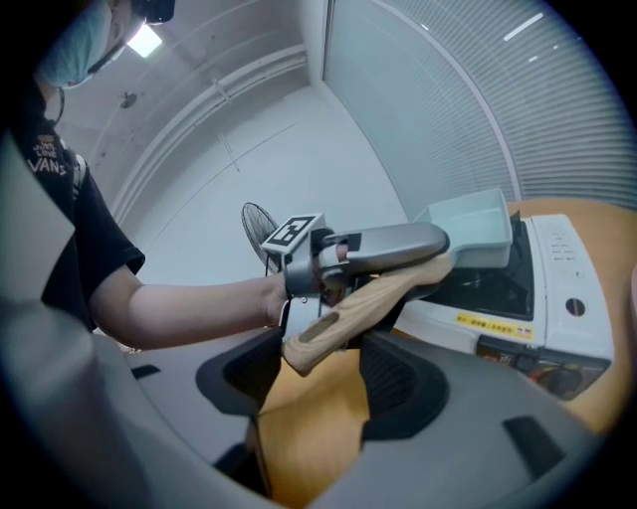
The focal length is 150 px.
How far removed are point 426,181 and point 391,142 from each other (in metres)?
0.469

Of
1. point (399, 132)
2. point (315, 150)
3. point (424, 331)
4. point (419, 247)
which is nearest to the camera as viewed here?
point (419, 247)

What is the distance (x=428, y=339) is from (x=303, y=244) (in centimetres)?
20.8

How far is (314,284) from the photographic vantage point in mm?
120

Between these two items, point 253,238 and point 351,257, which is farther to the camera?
point 253,238

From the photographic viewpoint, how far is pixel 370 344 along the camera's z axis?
75mm

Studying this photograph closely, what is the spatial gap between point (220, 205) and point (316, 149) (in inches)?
54.63

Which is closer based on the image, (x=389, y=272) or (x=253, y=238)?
(x=389, y=272)

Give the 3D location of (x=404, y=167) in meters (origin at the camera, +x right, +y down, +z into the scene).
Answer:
(0.753, -0.764, 1.118)

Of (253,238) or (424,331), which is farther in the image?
(253,238)

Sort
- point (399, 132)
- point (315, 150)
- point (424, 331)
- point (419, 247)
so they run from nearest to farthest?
point (419, 247) < point (424, 331) < point (399, 132) < point (315, 150)

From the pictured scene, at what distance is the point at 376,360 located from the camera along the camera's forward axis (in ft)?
0.222

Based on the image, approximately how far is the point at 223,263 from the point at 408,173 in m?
2.370

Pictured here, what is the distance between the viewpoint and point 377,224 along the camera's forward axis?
5.515 ft

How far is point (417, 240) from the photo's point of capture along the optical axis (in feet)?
0.290

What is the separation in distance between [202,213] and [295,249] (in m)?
2.292

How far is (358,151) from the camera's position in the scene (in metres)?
1.489

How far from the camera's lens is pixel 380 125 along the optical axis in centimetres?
103.5

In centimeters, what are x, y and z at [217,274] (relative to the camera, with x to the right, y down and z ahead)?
(-143.3, 29.8, 187.5)

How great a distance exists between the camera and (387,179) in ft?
4.999

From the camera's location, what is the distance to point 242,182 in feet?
5.465

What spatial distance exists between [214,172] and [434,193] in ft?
8.092

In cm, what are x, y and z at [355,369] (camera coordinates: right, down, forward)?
(6.0, 18.9, 20.6)
